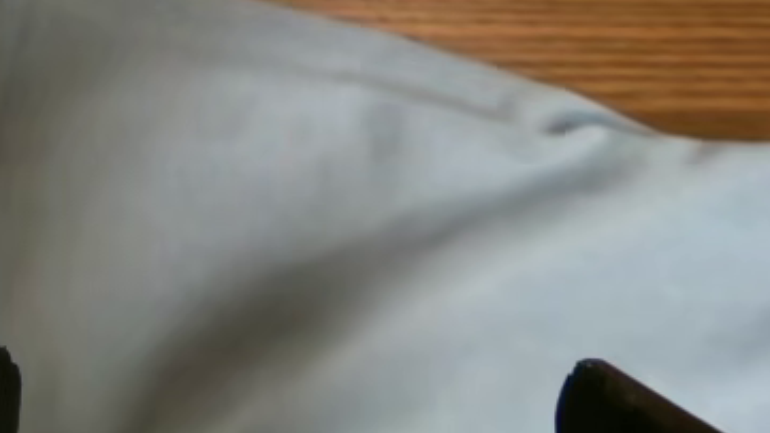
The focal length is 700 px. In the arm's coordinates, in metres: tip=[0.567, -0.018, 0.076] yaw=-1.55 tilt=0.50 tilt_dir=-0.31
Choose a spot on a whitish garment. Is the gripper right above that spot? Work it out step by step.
Whitish garment: pixel (299, 235)
Where the gripper would land: (235, 280)
Offset right in the picture ≈ 0.016 m
Offset up in the picture ≈ 0.011 m
Picture right, in the arm's axes = (cos(yaw), sin(yaw)) = (cos(-1.55), sin(-1.55)) = (0.021, -1.000)
Picture up, in the arm's axes = (-sin(yaw), cos(yaw)) = (1.000, 0.021)
Move = offset right · picture right + offset up · picture up = 0.016 · (0.021, -1.000) + 0.011 · (1.000, 0.021) = (0.011, -0.016) m
Goal = tip + move = (0.567, -0.018) + (0.011, -0.016) = (0.578, -0.034) m
Length of the move = √(0.011² + (-0.016)²) = 0.019 m
Lined up (within 0.02 m)? 0.019 < 0.02, so yes
